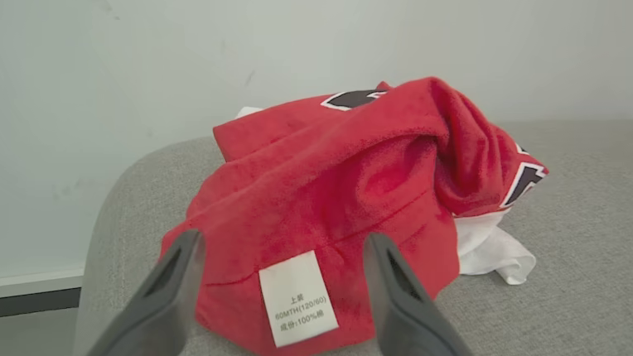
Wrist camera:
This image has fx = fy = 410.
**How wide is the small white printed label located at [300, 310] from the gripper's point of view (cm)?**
2.6 cm

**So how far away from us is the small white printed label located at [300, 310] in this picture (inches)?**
Roughly 6.3 in from the viewpoint.

